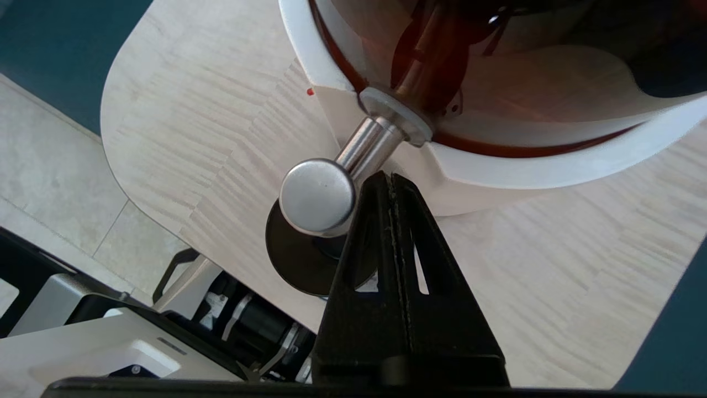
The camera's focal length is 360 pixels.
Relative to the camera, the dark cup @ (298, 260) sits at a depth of 9 in.
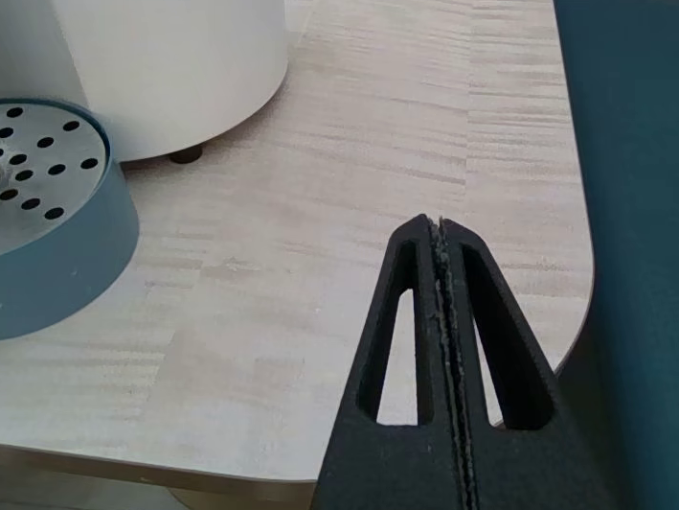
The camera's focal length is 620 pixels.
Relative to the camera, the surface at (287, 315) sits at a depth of 11 in.
